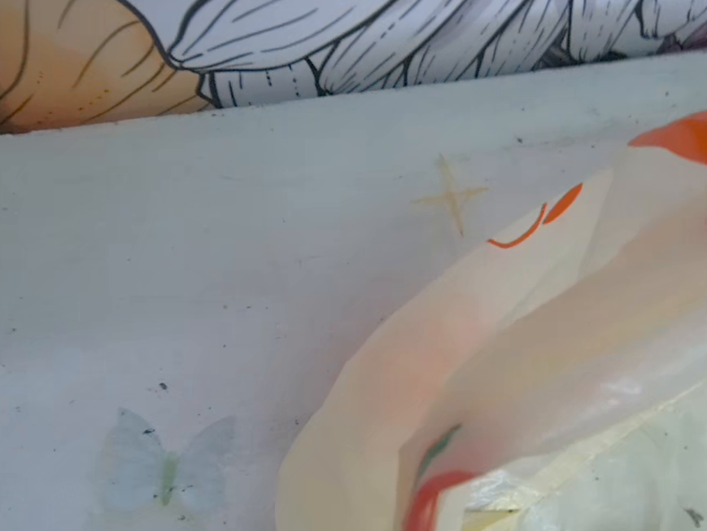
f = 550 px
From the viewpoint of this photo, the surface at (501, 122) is 25 centimeters away.
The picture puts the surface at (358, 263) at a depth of 22 centimeters.
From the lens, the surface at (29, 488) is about 19 centimeters away.
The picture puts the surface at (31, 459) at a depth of 20 centimeters.
